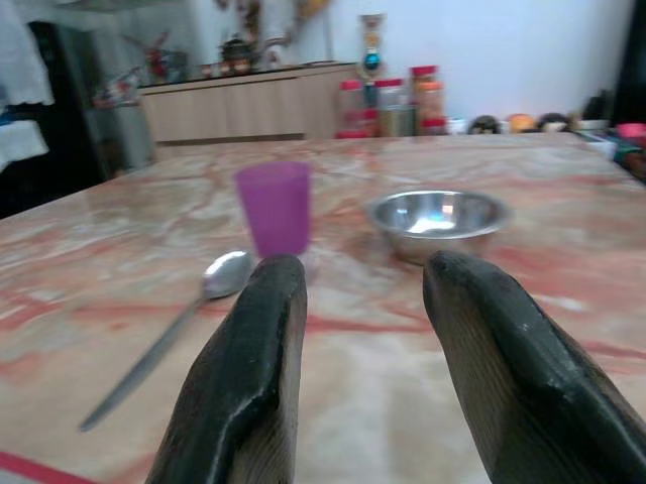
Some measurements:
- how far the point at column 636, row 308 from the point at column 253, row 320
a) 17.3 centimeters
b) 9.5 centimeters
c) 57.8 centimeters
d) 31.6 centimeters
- d
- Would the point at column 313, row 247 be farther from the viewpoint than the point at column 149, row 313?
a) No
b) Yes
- b
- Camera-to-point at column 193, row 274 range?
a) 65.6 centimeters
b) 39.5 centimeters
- b
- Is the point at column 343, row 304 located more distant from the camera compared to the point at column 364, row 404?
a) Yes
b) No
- a
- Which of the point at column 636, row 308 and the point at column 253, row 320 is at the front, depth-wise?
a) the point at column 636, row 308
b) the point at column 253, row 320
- b
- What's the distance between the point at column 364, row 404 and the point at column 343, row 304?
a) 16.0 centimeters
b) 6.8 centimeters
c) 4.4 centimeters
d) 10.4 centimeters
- d
